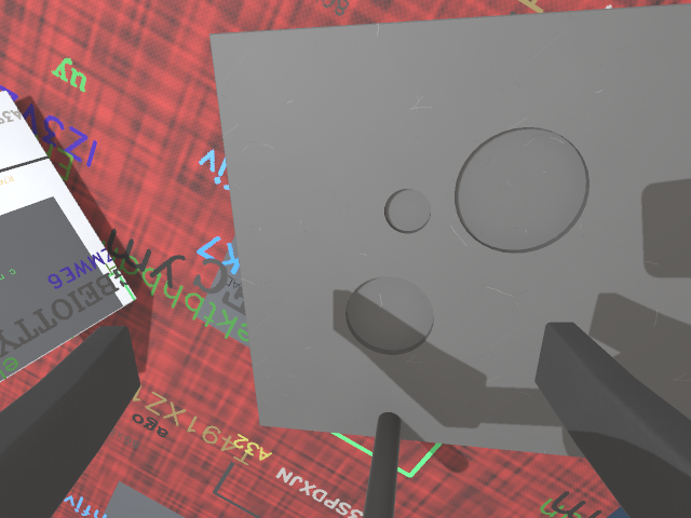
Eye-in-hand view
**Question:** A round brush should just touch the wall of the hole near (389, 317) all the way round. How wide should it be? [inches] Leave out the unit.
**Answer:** 1.6

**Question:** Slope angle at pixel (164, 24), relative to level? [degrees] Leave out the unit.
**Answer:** 0

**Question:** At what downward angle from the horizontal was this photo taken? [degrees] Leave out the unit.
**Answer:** 67

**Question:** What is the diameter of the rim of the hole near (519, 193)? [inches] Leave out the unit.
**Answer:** 2.0

